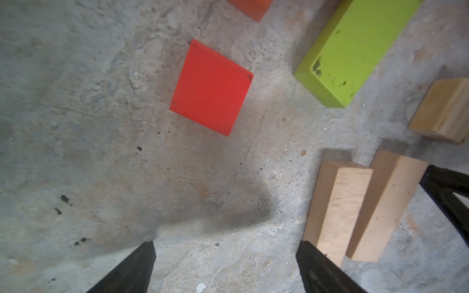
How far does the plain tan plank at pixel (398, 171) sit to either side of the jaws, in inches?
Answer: 4.3 inches to the right
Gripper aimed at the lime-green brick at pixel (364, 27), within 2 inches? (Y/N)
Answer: N
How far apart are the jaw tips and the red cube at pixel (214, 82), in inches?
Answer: 3.3 inches
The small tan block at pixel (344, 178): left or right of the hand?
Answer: Right
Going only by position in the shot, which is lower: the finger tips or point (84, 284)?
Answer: Point (84, 284)
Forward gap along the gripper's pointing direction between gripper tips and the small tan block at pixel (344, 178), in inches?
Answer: 0.8 inches
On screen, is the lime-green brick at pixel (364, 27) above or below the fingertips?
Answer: Above
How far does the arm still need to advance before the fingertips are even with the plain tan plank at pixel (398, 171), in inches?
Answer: 1.0 inches
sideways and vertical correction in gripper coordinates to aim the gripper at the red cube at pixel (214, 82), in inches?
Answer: 0.2 inches to the left, then 3.2 inches up
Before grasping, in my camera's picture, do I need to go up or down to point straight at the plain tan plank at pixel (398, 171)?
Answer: Up
